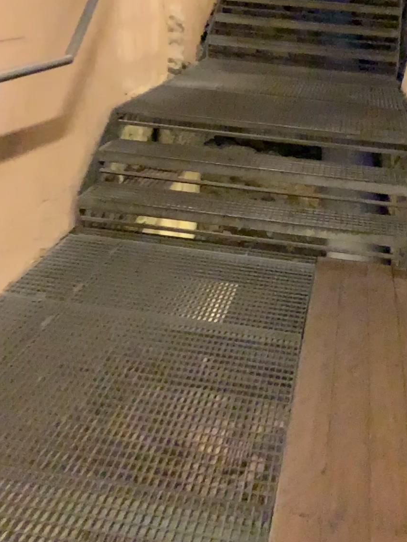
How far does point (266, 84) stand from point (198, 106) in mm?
662

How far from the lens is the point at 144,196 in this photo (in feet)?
12.8

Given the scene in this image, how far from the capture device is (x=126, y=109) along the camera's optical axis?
13.9ft

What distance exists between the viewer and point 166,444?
7.38ft

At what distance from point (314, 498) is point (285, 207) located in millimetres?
1938

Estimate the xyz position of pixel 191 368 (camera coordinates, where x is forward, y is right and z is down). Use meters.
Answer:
(2.63, -0.04, 0.33)

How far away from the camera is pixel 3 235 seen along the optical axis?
3.09 meters

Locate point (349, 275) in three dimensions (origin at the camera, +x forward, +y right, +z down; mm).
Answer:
(3443, 664, 21)

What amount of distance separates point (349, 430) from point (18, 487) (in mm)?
958

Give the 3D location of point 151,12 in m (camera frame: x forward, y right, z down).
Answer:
(4.81, -0.34, -1.66)

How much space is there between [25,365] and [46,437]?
1.33 ft

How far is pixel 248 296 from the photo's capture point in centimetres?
318

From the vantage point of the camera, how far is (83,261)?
343 centimetres

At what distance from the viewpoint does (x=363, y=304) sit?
3.18m

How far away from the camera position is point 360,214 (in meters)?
3.68

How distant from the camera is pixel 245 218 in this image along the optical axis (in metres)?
3.69
